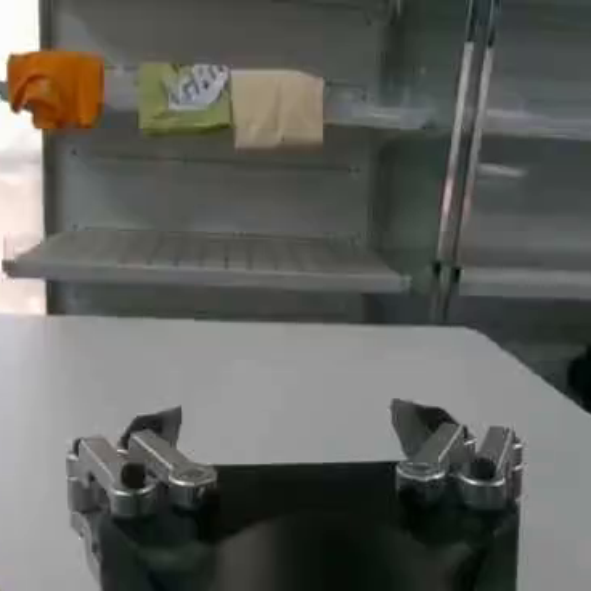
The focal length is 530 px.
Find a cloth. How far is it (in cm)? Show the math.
Location: (55, 79)
Endpoints: (8, 90), (103, 90)
Span in pixels = 103 - 8 = 95 px
Actual span: about 18.6 cm
Depth = focal length * actual span / span in pixels = 530 * 18.6 / 95 = 103.8 cm
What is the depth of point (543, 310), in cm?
163.9
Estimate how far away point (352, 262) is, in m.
1.33
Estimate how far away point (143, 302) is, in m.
1.55
